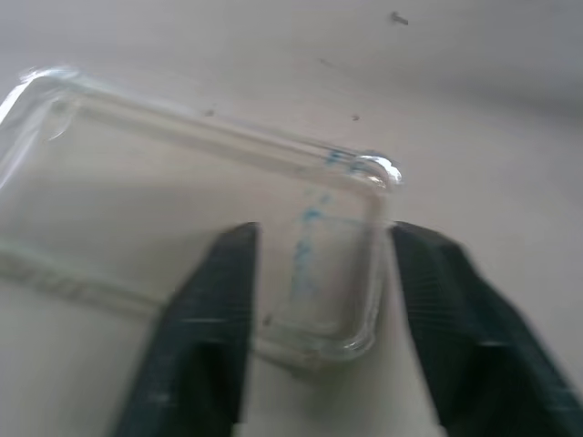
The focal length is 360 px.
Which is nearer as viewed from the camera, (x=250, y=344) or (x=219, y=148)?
(x=250, y=344)

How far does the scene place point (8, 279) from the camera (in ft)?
0.321

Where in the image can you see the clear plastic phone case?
(196, 208)

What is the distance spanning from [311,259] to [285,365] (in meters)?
0.031

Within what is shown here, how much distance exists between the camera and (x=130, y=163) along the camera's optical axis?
0.375ft

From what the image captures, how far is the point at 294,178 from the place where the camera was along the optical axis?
0.115m

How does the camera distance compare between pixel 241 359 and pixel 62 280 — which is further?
pixel 62 280

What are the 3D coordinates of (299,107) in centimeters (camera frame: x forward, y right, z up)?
(12.1, 0.3, 3.8)

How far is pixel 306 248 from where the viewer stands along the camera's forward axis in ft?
0.353

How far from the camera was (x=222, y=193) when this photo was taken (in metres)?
0.112

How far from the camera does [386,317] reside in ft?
0.353

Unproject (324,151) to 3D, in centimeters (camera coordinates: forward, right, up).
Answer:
(11.7, 1.1, 2.2)

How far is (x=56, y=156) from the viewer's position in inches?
4.49

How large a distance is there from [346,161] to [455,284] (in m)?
0.057

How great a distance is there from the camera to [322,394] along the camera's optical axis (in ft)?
0.286

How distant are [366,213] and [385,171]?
0.60 inches
